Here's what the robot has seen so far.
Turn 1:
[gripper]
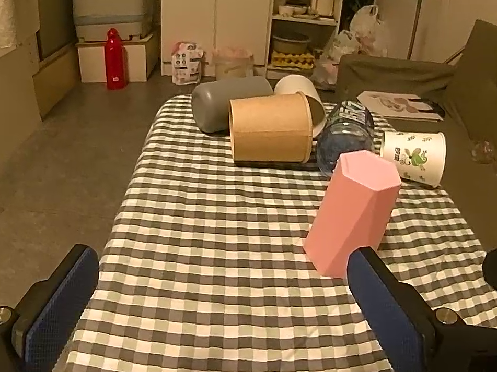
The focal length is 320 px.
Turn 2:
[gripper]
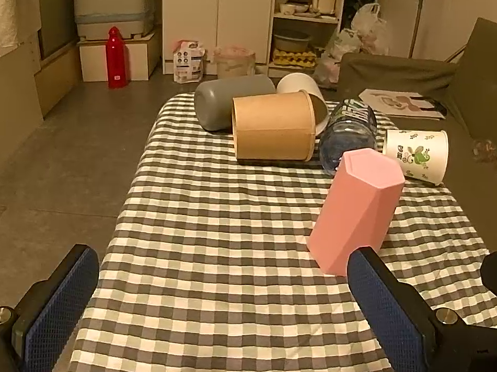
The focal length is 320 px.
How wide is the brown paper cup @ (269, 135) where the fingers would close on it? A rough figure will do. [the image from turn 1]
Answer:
roughly 0.09 m
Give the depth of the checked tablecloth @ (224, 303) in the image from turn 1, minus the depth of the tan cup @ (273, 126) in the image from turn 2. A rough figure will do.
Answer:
-0.12 m
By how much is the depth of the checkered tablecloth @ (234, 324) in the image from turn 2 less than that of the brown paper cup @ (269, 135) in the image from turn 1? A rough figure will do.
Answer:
0.14 m
